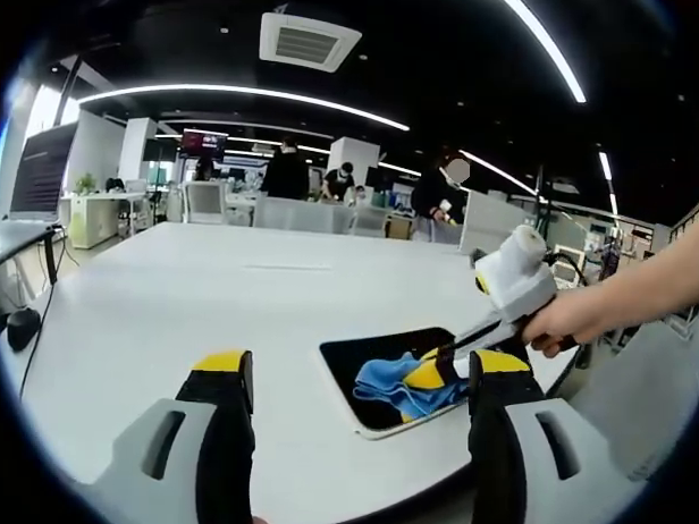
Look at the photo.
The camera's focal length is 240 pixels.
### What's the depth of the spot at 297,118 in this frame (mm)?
4654 mm

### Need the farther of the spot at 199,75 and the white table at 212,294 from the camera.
the spot at 199,75

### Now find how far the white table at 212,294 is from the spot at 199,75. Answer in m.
4.194 m

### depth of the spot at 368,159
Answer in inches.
214.0 in

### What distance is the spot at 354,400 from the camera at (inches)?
8.7 in

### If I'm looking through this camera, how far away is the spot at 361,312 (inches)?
17.3 in

